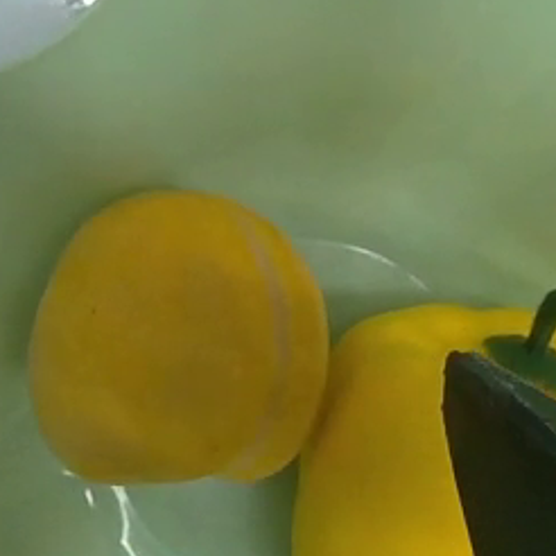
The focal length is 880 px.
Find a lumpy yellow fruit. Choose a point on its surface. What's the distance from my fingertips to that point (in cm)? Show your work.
Where the fingertips would meet: at (185, 370), depth ≈ 14.8 cm
Lumpy yellow fruit: at (181, 331), depth ≈ 16.1 cm
Ahead = object depth - fingertip depth = 16.1 - 14.8 = 1.3 cm
Right of the fingertips ≈ -0.1 cm
Down from the fingertips ≈ -0.5 cm
Straight-line distance = sqrt(ahead^2 + right^2 + down^2) = sqrt(1.3^2 + (-0.1)^2 + (-0.5)^2) = 1.4 cm
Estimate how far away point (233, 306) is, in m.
0.160
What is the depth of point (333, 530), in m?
0.177
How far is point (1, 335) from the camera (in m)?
0.181
